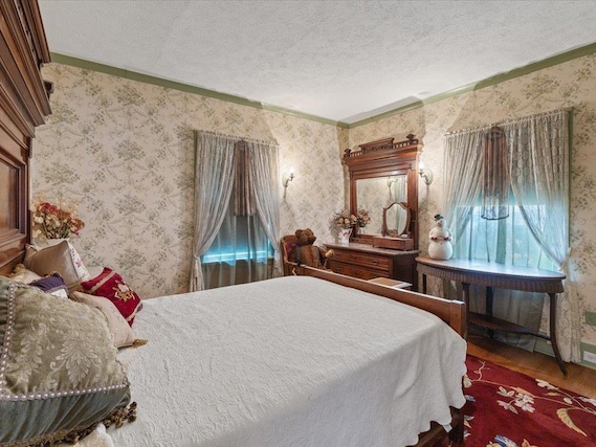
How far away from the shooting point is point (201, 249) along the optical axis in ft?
10.8

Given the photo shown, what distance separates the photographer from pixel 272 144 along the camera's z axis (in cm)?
383

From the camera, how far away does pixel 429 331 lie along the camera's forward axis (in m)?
1.47

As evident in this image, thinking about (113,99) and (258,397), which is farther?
(113,99)

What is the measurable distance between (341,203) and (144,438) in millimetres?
4111

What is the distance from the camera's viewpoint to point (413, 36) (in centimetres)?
233

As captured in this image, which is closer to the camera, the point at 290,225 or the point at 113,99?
the point at 113,99

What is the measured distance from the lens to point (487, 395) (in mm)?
2117

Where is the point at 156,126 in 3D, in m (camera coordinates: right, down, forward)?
(-1.47, -1.01, 3.07)

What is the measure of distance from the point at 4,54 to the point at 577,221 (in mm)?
3774

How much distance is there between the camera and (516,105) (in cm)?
290

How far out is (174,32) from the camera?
7.54ft

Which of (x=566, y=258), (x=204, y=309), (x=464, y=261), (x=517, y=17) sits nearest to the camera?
(x=204, y=309)

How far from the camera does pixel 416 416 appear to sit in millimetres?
1305

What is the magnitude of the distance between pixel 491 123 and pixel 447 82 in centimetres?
62

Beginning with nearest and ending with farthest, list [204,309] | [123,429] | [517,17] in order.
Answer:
[123,429] → [204,309] → [517,17]

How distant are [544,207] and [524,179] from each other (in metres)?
0.31

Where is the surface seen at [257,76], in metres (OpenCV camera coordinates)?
(-0.42, -1.50, 3.04)

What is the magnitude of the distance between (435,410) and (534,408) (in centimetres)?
116

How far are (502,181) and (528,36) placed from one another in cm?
122

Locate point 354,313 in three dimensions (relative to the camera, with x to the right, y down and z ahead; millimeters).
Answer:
(319, 510, 1680)

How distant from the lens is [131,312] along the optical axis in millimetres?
1493

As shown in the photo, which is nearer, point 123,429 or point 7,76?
point 123,429
